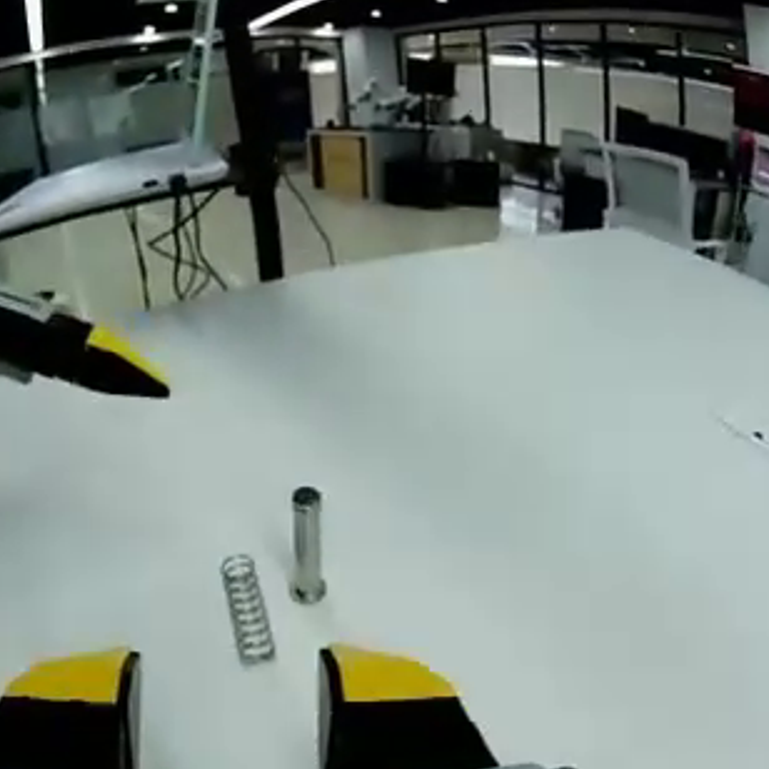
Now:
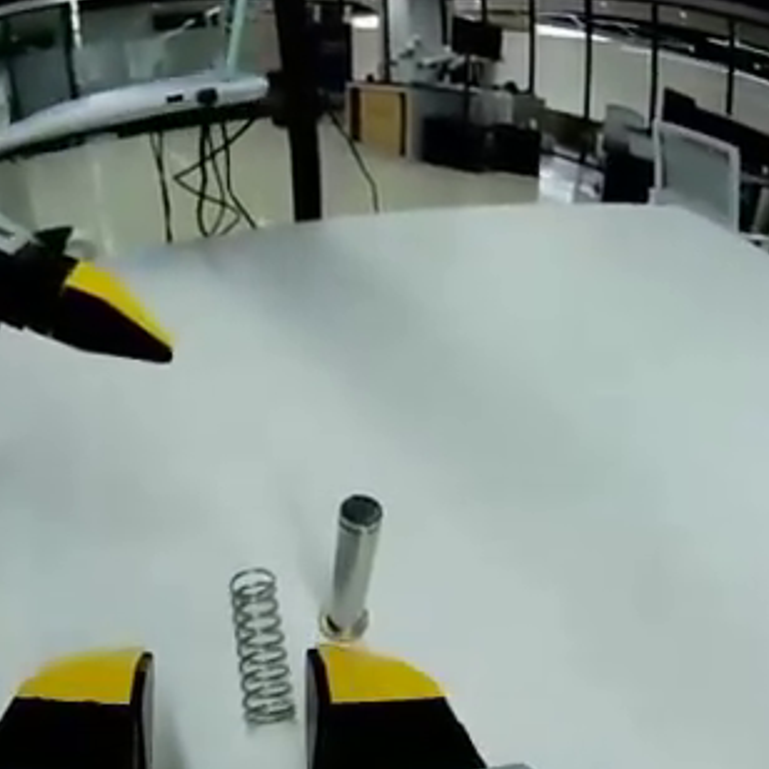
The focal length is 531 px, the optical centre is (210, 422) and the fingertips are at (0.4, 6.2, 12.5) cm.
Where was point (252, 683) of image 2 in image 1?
[244, 642]
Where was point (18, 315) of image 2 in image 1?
[49, 368]
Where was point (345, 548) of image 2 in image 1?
[299, 527]
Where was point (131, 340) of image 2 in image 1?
[137, 383]
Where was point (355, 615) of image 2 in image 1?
[315, 583]
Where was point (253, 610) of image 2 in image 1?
[240, 588]
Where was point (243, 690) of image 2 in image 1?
[238, 649]
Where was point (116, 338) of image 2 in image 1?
[126, 382]
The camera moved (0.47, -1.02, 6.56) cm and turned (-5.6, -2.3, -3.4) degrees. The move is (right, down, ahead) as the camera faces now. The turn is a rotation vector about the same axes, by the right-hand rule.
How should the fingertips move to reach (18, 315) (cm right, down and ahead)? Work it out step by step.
In image 1: (49, 368)
Lens distortion: too large to triangulate
Depth by eye ≈ 18.0 cm
Right of the camera ≈ -6.9 cm
Down from the camera ≈ -3.8 cm
Offset = (right, down, depth) − fingertips = (-6.9, -3.8, 18.0) − (0.4, 6.2, 12.5) = (-7.3, -10.0, 5.5) cm
Is that point where the fingertips would close? no
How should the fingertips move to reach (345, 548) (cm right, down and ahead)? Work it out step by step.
In image 1: (299, 527)
Lens distortion: small
Without the rotation = (299, 527) rotated by (5.6, 2.3, 3.4) degrees = (315, 480)
Shift in y = 480 − 548 = -68 px
Pixels from centre = 480 − 422 = 58 px
Depth = (focal length × move down − pixels from centre × move ahead) ÷ shift = (531 × (-1.02) − 58 × 6.56) ÷ (-68) = (-541.62 − 380.48) ÷ (-68) = -922.1 ÷ (-68) = 13.6 cm
Right of the camera ≈ 3.6 cm
Down from the camera ≈ 3.4 cm
Offset = (right, down, depth) − fingertips = (3.6, 3.4, 13.6) − (0.4, 6.2, 12.5) = (3.2, -2.8, 1.1) cm
Is that point where the fingertips would close? no
